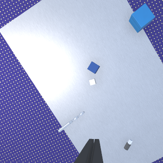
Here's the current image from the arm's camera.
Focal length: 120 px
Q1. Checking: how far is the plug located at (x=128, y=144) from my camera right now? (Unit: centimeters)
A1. about 39.2 cm

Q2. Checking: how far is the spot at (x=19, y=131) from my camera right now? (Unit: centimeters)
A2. about 49.8 cm

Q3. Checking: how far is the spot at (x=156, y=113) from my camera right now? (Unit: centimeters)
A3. about 37.1 cm

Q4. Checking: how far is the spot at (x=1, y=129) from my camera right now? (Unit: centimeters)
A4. about 51.4 cm

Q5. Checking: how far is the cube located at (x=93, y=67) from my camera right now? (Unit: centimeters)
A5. about 37.9 cm

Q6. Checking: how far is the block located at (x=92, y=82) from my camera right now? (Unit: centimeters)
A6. about 39.5 cm

